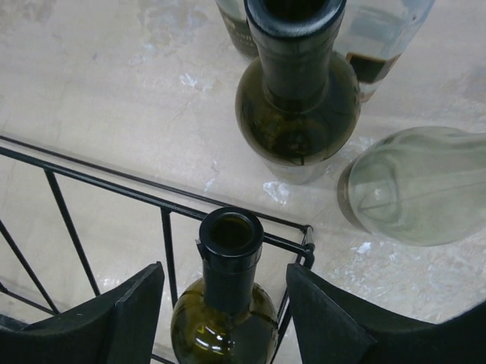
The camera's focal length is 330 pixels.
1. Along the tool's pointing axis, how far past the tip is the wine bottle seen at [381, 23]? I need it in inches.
about 4.6 inches
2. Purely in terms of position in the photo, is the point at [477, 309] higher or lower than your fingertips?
lower
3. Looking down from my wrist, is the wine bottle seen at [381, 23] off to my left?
no
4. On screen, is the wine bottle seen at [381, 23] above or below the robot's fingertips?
above
